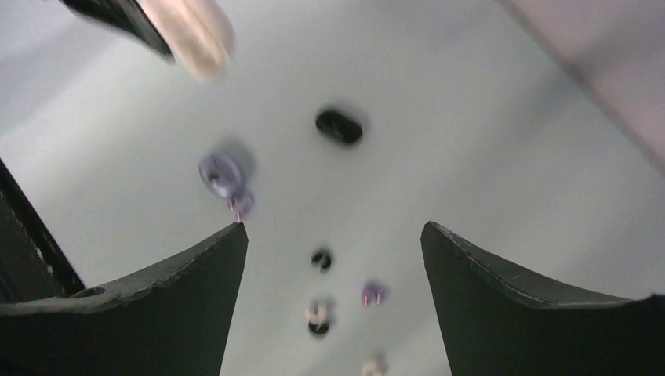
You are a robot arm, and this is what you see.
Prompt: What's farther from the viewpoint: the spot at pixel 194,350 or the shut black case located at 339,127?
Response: The shut black case located at 339,127

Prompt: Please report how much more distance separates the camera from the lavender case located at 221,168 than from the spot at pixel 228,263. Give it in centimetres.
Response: 31.0cm

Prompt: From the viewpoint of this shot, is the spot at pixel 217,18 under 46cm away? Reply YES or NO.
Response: YES

